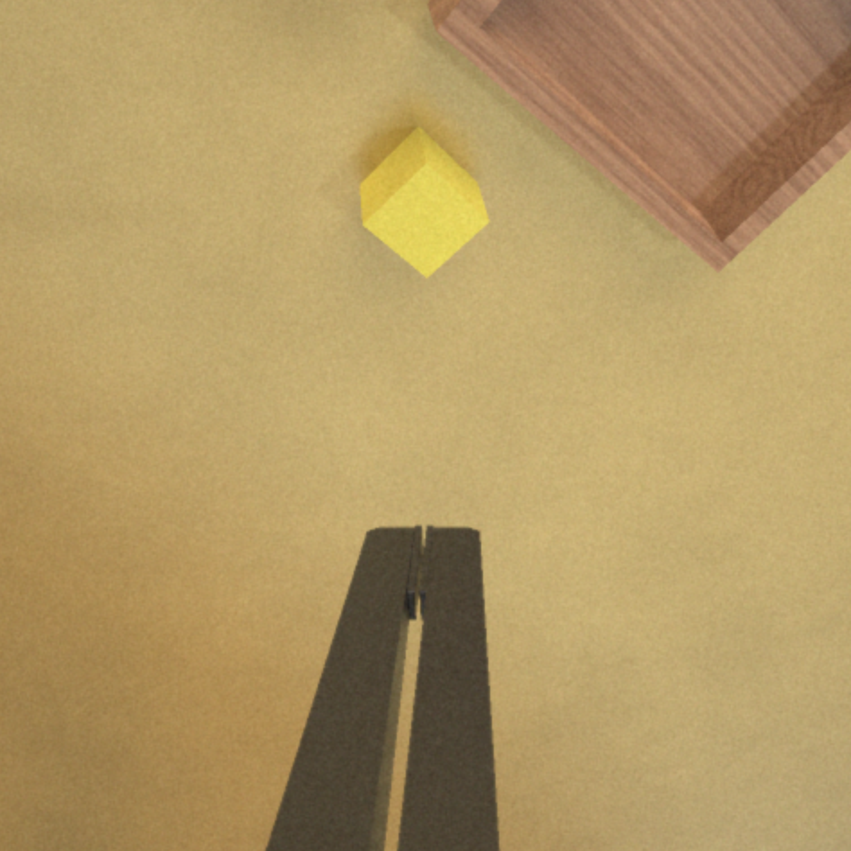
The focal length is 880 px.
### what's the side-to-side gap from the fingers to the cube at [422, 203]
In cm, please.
0.7 left

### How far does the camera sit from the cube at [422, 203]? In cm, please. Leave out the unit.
21.6

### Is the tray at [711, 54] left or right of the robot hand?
right

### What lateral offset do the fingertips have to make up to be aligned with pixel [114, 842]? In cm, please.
18.0 left

